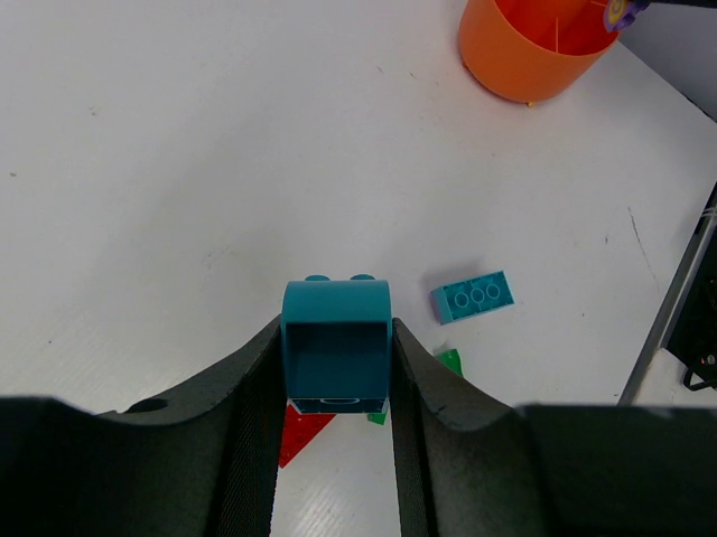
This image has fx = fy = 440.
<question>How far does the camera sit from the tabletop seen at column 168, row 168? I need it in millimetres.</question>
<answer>381 mm</answer>
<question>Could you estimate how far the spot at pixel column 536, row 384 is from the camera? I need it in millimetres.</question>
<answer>415 mm</answer>
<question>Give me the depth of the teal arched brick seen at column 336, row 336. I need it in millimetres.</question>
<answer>128 mm</answer>
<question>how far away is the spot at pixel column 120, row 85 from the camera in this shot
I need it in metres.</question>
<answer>0.389 m</answer>
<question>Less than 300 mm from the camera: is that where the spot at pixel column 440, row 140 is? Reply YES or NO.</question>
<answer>NO</answer>
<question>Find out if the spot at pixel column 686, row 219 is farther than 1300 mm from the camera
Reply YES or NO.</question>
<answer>NO</answer>
